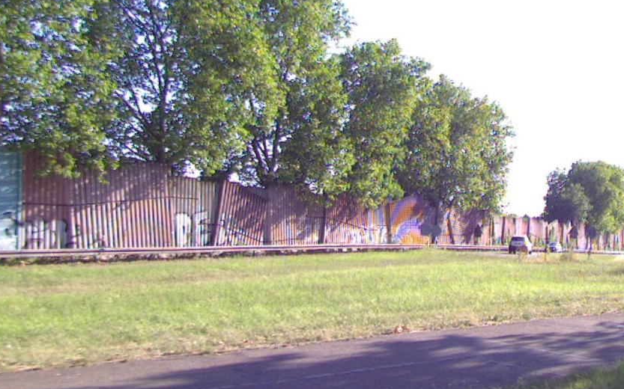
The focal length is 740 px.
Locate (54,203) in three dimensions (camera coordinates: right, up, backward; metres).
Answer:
(-11.32, -0.45, -35.79)

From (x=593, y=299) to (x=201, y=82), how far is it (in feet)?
98.1

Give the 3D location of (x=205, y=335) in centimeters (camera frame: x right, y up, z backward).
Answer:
(-143, -188, -1054)

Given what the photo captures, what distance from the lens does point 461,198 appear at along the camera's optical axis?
7407 cm

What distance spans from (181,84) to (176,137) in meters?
3.85

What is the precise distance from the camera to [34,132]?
3283 cm

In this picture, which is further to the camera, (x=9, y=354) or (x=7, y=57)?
(x=7, y=57)

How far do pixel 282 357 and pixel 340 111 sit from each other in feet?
140

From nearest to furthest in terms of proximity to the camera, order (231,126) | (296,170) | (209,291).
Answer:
(209,291)
(231,126)
(296,170)

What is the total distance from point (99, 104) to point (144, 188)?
4.80m

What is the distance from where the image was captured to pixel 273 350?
928 cm

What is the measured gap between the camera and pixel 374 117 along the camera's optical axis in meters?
55.7

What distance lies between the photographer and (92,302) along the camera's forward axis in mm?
15643

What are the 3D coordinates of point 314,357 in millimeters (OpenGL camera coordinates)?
(37, -1857, -8846)

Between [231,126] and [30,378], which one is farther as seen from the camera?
[231,126]

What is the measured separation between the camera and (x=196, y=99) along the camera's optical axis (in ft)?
132

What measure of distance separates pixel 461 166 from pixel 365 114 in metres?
18.9

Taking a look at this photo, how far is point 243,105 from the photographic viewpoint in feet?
146

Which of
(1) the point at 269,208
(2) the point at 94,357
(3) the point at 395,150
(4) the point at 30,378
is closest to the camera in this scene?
(4) the point at 30,378

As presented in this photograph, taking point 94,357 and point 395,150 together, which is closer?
point 94,357

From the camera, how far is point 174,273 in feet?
81.4

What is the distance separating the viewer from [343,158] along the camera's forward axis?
170 feet

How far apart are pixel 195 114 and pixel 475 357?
36.2 m
